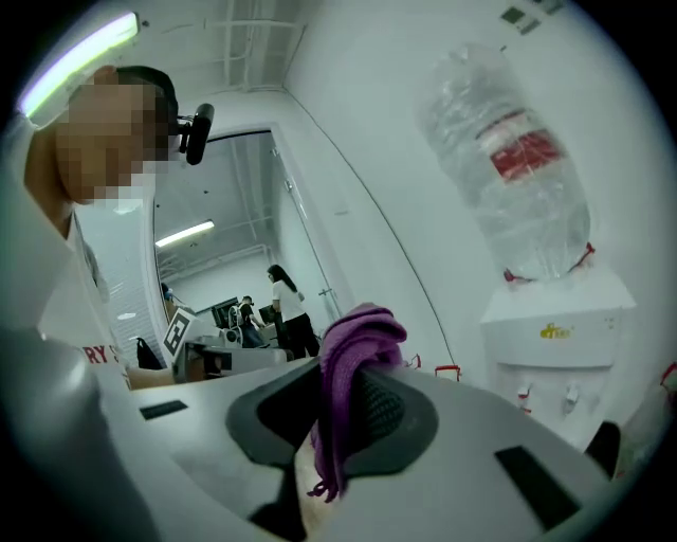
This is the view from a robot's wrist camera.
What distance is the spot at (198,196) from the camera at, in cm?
238.1 centimeters.
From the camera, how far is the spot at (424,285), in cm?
65.0 centimeters.
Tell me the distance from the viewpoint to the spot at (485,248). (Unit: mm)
392 millimeters.
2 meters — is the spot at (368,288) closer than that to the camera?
Yes.
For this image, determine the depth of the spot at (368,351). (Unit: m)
0.094 meters.
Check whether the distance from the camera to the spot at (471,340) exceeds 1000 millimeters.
No.
